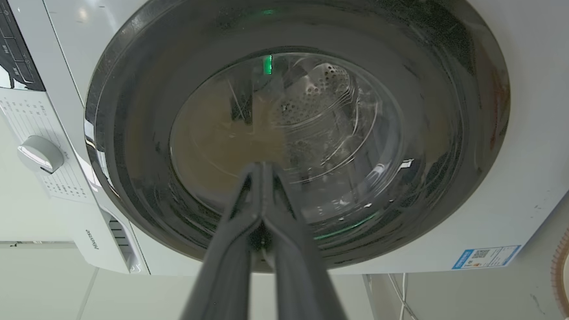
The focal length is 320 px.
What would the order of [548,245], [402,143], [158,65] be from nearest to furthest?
[158,65]
[402,143]
[548,245]

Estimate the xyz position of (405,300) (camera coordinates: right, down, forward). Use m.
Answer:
(0.446, 0.521, 1.245)

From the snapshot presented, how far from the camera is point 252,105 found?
1.429 feet

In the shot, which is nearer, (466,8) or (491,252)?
(466,8)

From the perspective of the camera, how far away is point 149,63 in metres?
0.313

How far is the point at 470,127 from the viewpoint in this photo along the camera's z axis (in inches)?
15.66

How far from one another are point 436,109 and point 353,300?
1.431m

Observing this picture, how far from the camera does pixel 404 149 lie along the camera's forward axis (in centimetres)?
44.3

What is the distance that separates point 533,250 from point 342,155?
461 mm

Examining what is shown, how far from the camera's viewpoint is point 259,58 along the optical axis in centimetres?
33.7

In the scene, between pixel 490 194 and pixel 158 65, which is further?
pixel 490 194

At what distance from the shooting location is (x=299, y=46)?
0.319 meters

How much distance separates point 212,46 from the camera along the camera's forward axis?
306mm

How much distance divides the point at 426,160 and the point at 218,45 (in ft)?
1.006

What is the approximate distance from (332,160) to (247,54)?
261 millimetres

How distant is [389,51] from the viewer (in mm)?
330

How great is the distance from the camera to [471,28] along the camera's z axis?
329 mm

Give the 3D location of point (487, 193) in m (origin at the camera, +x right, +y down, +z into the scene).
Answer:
(0.324, 0.053, 0.543)

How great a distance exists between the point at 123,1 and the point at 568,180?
0.703m

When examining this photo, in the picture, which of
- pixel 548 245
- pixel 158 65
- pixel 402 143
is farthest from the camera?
pixel 548 245

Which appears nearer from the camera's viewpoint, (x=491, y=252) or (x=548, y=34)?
(x=548, y=34)

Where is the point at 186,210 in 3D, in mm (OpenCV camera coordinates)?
(-152, 77, 486)

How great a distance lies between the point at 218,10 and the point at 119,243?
1.557 feet
